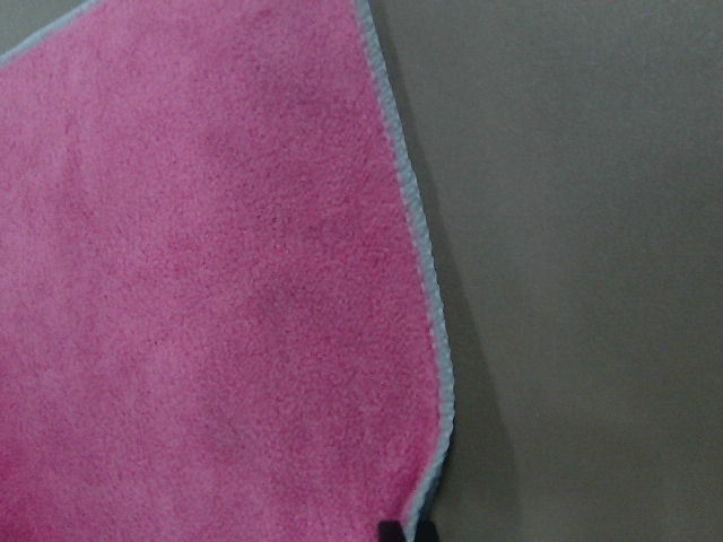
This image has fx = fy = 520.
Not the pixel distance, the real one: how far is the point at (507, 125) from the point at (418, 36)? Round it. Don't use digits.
four centimetres

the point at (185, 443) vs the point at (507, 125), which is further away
the point at (185, 443)

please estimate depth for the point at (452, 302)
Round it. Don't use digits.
sixteen centimetres

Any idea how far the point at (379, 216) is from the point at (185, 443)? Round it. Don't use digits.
eleven centimetres

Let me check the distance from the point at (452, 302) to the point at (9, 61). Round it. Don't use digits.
twenty-three centimetres

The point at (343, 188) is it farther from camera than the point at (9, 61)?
no

